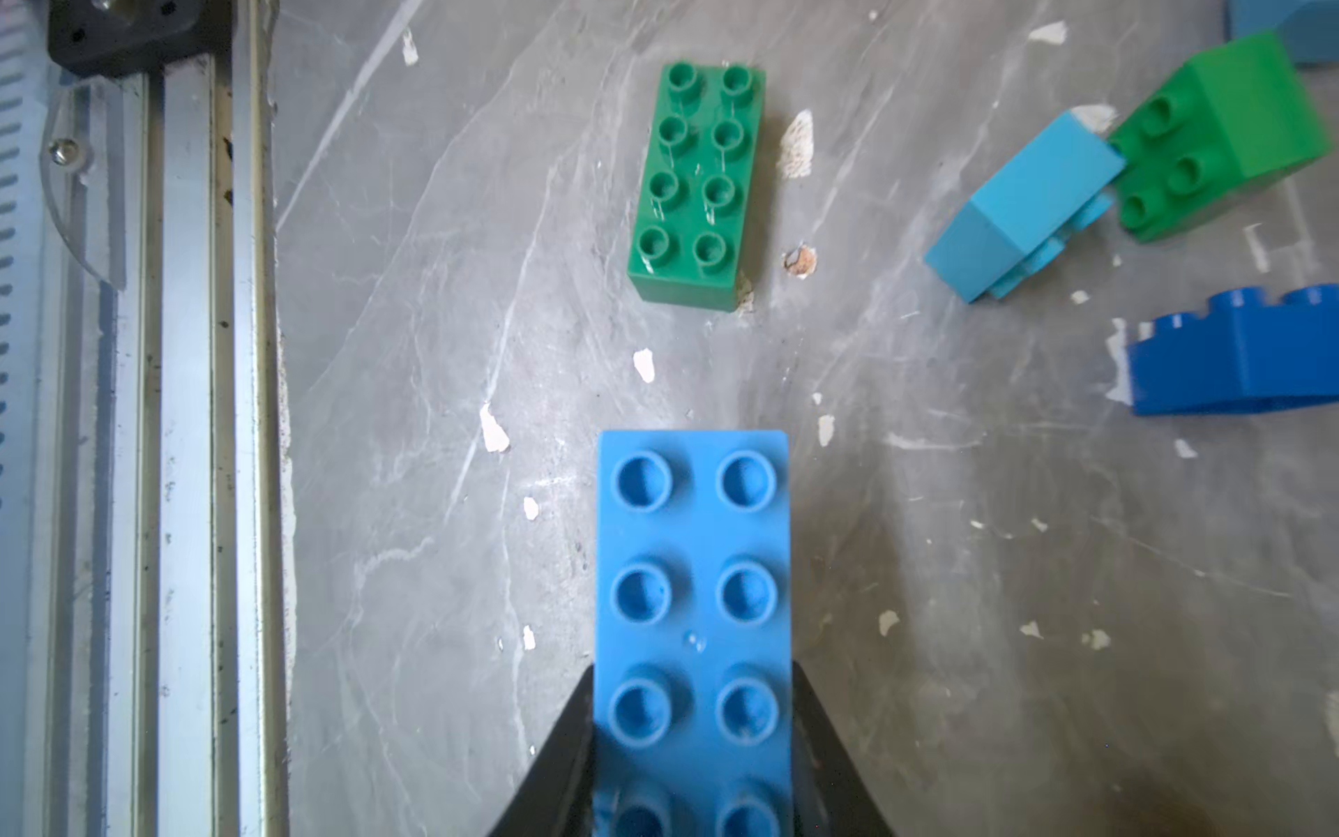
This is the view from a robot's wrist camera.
For grasp planning: is the width of the small green brick located at (708, 102) less than 6 cm?
Answer:
Yes
So to get the small green brick located at (708, 102) to the blue brick located at (694, 495), are we moving it closer to the camera or farther from the camera?
Answer:
closer
Which direction on screen, down or up, brings the small green brick located at (708, 102) to the blue brick located at (694, 495)?
Answer:
down
